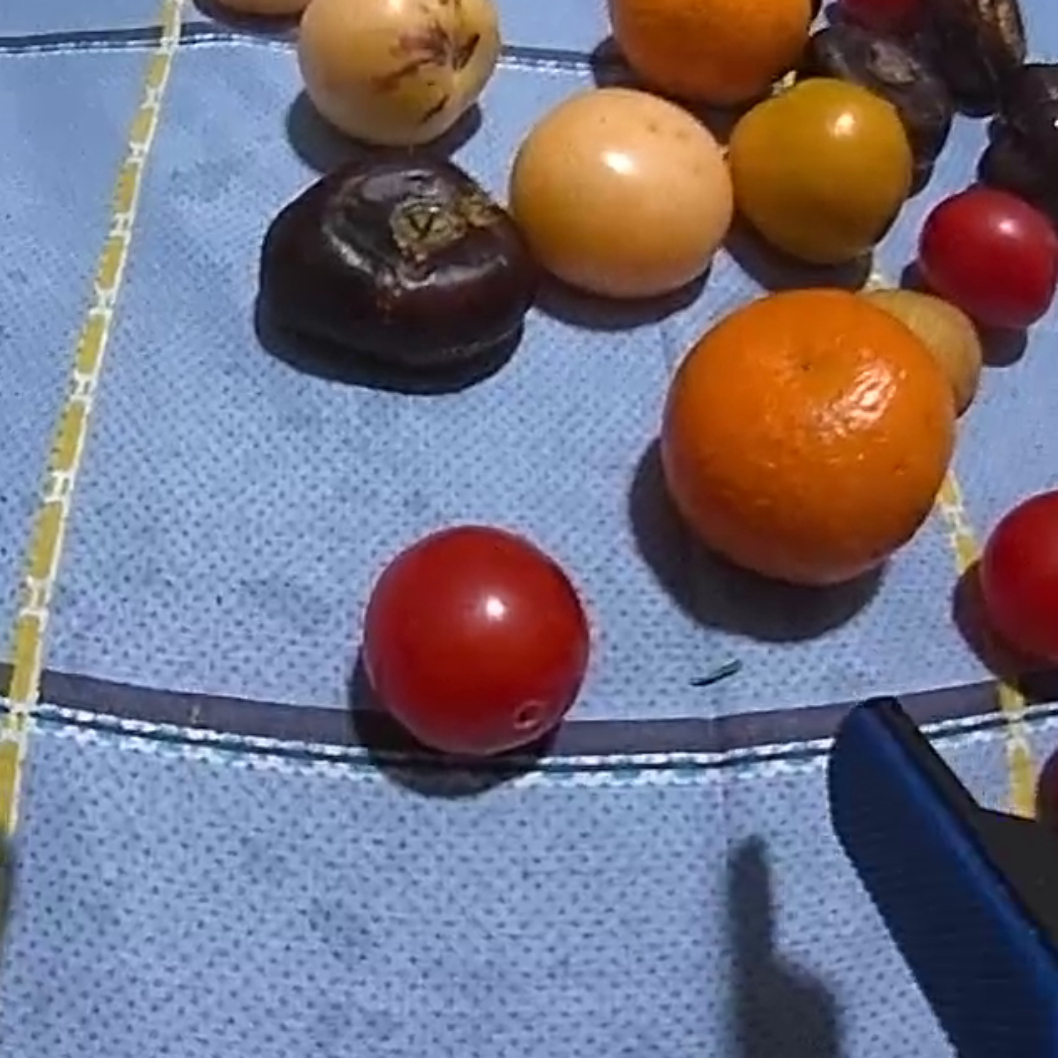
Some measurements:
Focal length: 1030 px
grip width for the red tomato at pixel (472,619) = 29 mm
viewer distance to the red tomato at pixel (472,619) = 126 mm
